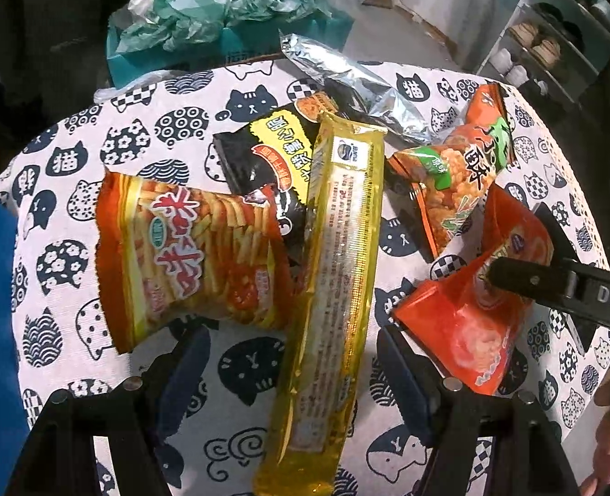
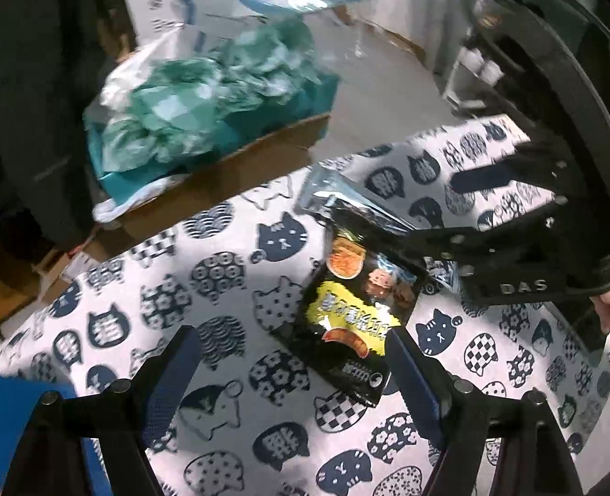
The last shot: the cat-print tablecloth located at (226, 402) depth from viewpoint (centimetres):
16.3
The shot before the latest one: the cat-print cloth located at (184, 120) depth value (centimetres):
17.9
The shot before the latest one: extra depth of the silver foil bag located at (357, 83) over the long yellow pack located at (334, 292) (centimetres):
6.2
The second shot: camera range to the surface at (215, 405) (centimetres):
16.0
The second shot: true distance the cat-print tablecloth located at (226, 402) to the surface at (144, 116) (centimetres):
25.8
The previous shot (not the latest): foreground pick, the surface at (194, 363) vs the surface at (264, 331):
surface at (194, 363)
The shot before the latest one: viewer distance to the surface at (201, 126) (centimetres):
18.1
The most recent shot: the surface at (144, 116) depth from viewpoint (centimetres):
21.6
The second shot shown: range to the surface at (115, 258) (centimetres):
18.2
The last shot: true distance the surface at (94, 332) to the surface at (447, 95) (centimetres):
131.3
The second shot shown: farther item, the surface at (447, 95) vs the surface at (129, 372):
surface at (447, 95)
